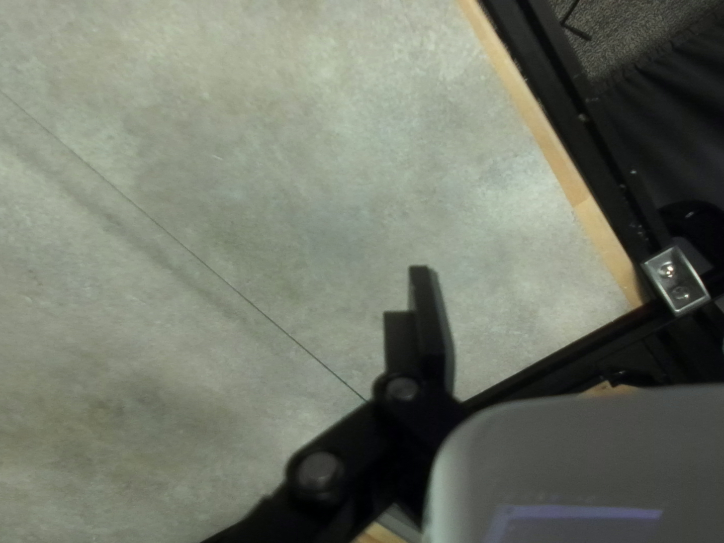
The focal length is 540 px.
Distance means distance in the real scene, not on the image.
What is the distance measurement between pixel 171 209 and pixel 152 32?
0.253 feet

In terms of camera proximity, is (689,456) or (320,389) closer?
(689,456)

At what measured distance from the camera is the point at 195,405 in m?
0.33

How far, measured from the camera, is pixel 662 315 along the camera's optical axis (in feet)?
0.91

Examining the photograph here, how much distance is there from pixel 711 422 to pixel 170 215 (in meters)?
0.24

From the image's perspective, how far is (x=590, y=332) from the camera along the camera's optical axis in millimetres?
302

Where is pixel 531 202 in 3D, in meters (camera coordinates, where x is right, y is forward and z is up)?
(0.081, 0.257, 0.033)

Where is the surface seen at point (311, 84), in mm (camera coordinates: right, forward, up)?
(-20, 226, 77)

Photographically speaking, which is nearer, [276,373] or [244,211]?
[244,211]

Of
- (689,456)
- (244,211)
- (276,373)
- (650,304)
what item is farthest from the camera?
(276,373)

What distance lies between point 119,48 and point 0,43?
0.04 m

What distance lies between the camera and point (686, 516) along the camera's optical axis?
0.06m

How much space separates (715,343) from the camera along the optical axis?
0.26 meters

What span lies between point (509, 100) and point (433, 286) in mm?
132

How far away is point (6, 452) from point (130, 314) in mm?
152

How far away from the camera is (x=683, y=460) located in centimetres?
6.9

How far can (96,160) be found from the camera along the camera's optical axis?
9.64 inches

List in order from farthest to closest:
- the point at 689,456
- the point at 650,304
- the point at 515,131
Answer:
1. the point at 650,304
2. the point at 515,131
3. the point at 689,456

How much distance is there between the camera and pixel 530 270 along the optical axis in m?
0.28

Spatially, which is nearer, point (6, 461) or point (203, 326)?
point (203, 326)

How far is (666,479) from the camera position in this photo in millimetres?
67

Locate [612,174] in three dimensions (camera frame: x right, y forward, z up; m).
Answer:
(0.120, 0.253, 0.046)

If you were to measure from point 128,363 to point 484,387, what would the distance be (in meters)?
0.21
